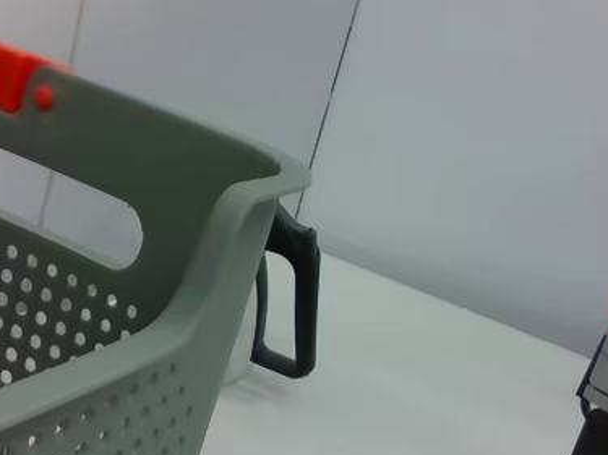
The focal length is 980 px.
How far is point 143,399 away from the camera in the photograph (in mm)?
256

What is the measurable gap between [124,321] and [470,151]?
586mm

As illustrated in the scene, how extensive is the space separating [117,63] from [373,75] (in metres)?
0.338

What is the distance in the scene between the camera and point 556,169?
2.879 ft

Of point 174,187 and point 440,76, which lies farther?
point 440,76

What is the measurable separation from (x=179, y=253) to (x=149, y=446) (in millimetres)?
92

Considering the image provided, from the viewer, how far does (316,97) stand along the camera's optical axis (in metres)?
0.910

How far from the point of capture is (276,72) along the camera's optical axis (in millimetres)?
824

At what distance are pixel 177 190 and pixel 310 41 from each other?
0.533 m

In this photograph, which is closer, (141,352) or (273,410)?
(141,352)

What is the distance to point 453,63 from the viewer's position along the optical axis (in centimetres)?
88.9

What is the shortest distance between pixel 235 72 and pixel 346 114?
186 millimetres

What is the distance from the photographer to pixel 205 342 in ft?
0.929

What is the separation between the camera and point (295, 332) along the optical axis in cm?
58.2

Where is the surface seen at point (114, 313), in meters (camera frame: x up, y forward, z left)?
(-0.032, 0.363, 0.071)

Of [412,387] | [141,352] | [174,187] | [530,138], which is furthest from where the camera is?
[530,138]

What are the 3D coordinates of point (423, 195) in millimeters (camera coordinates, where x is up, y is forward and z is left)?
(29, 917, -110)

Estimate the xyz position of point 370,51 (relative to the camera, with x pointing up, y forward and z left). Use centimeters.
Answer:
(15.9, 91.0, -5.9)

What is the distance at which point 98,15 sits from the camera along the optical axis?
0.597 m

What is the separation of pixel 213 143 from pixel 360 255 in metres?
0.617

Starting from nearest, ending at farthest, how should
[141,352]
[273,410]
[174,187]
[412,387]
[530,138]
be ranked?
[141,352] < [174,187] < [273,410] < [412,387] < [530,138]

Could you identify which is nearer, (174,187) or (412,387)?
(174,187)

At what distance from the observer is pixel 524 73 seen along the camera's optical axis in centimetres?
87.2
